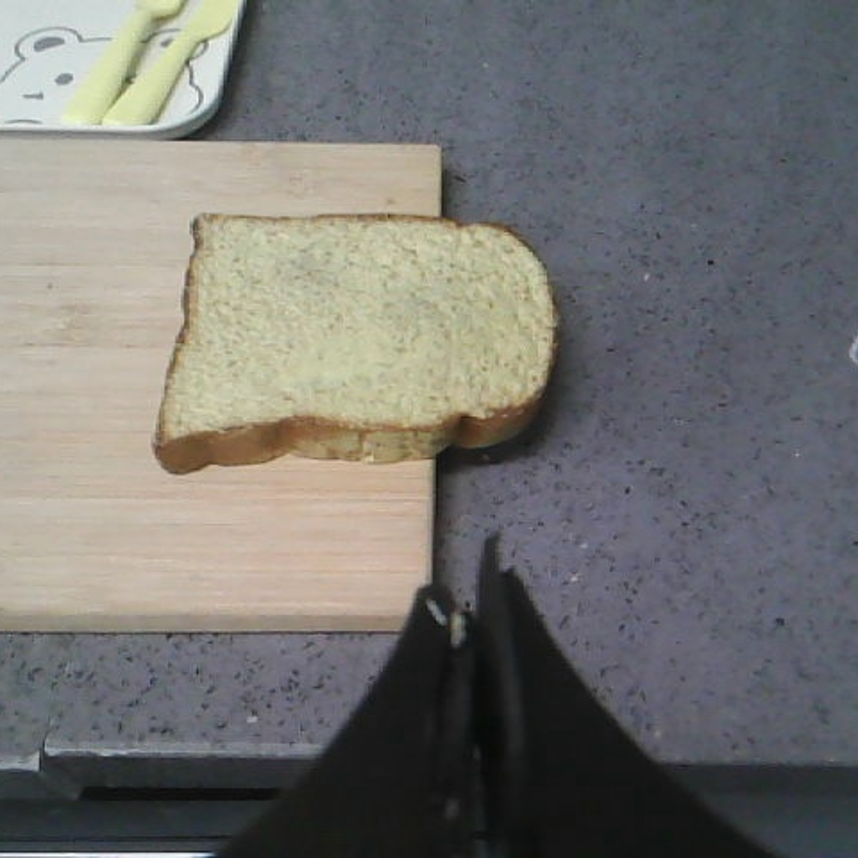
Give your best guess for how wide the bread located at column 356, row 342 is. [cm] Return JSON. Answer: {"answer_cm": 13.8}
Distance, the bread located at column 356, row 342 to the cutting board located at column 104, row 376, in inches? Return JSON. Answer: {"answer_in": 3.8}
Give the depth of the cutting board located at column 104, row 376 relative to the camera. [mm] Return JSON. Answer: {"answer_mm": 330}
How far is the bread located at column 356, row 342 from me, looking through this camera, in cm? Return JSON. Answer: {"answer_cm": 32.0}
